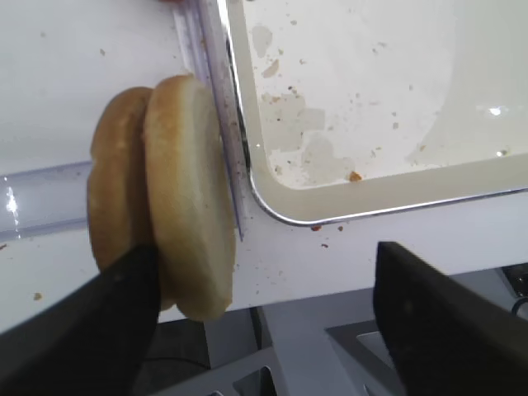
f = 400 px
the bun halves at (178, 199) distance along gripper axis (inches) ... 0.2
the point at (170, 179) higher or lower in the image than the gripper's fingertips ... higher
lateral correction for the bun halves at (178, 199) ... left
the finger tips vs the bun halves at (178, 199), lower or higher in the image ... lower
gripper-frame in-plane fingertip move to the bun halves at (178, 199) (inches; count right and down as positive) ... [-1.0, -0.9]
